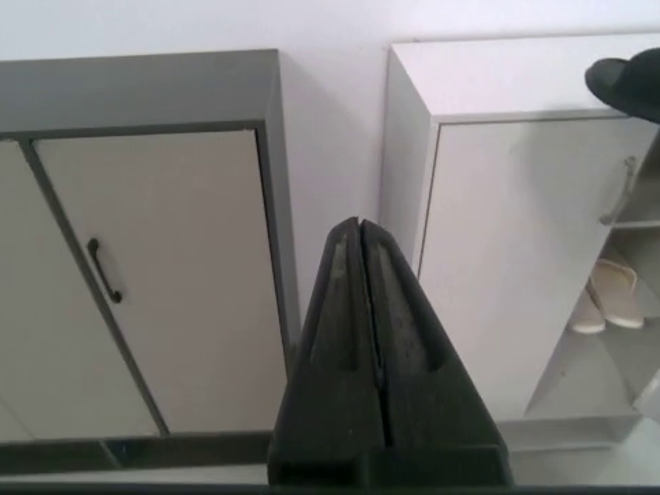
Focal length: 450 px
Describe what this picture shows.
A dark gripper points toward two low cabinets against a pale wall, one with a grey frame and one white, with light-coloured slippers on an open shelf and a black object on top at the right.

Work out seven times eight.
56

For this image, determine the depth of the slim handle @ x=626, y=191. Answer in a sentence.
The camera sees the slim handle @ x=626, y=191 at a depth of 622 mm.

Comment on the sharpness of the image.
Slightly soft and grainy.

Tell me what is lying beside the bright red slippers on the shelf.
The slippers on the shelf are a pale beige or pinkish colour, not bright red.

